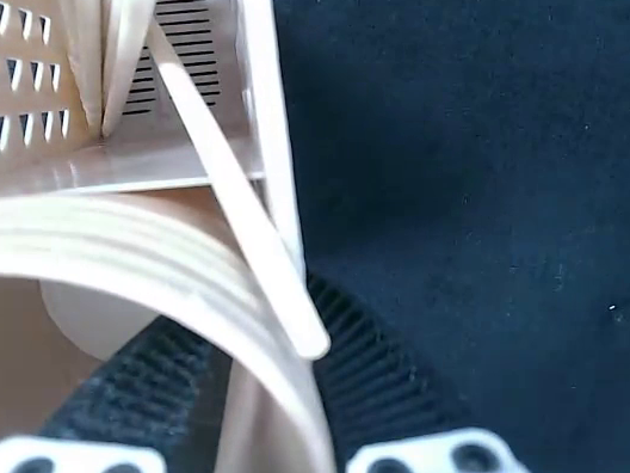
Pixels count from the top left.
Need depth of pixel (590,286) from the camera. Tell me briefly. By my estimate, pixel (590,286) is 24.7 centimetres from the camera.
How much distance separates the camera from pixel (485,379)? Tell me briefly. In camera coordinates, pixel (485,379) has a depth of 26.3 centimetres.
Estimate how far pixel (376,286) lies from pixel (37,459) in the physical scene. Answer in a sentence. The segment joining pixel (37,459) and pixel (376,286) has a length of 18.5 centimetres.
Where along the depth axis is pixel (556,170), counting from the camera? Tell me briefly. Along the camera's viewing axis, pixel (556,170) is 23.0 centimetres out.
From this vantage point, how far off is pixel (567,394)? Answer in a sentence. From the viewpoint of this photo, pixel (567,394) is 26.6 centimetres away.
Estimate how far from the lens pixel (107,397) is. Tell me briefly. Looking through the camera, pixel (107,397) is about 8.8 centimetres away.
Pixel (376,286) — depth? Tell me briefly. Pixel (376,286) lies at roughly 24.8 centimetres from the camera.
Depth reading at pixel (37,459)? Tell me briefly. By my estimate, pixel (37,459) is 7.4 centimetres from the camera.
